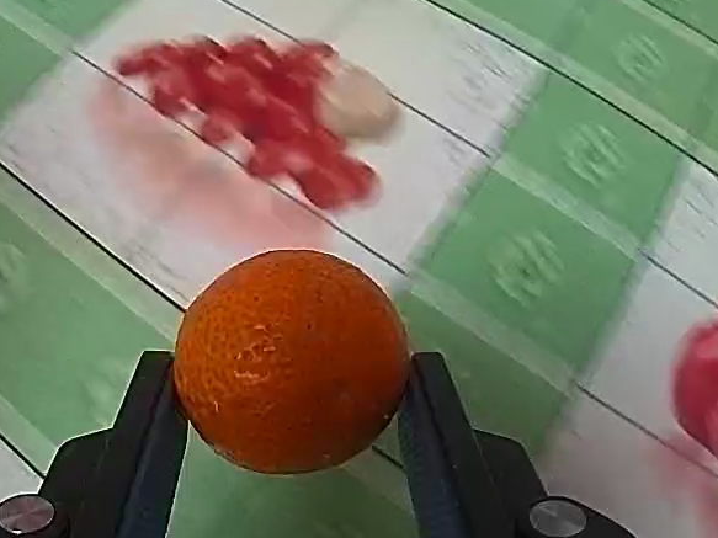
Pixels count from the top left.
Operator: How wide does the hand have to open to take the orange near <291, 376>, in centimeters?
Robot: around 3.3 centimeters
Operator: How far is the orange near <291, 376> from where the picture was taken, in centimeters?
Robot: around 9.9 centimeters
